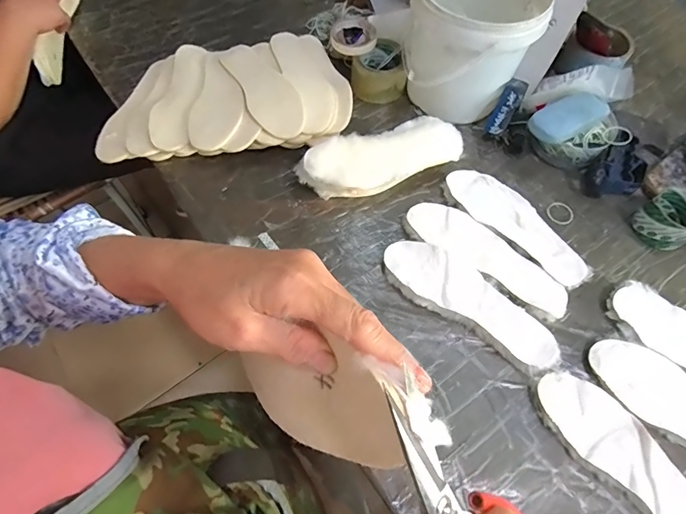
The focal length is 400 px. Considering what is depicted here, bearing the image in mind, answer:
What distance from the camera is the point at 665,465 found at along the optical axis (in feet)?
1.571

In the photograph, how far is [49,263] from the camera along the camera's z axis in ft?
0.805

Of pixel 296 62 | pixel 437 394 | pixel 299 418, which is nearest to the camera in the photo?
pixel 299 418

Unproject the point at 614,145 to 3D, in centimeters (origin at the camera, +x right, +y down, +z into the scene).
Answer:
(44.7, -18.3, 67.2)

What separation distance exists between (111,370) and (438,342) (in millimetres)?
1196

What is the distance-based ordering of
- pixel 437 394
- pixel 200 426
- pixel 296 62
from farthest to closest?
pixel 296 62
pixel 437 394
pixel 200 426

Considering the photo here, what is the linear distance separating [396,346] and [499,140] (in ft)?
2.128

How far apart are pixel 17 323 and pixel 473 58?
2.084 feet

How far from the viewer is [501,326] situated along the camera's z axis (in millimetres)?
555

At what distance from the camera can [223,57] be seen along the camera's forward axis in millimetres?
751

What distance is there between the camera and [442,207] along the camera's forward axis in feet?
2.119

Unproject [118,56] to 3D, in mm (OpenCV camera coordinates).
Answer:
(-442, -393, 797)

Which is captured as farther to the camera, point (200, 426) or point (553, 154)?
point (553, 154)

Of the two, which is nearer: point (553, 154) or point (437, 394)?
point (437, 394)

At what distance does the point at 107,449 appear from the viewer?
22.3 cm

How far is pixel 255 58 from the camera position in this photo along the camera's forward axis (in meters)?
0.742

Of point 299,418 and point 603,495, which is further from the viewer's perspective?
point 603,495

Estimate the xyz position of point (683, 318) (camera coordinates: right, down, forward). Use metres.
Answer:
(0.474, 0.085, 0.566)

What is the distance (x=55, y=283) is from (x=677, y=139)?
3.099 feet

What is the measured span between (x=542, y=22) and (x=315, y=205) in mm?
428

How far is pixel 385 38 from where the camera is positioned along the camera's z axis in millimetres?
773

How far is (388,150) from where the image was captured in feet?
2.131

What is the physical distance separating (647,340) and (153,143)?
30.84 inches
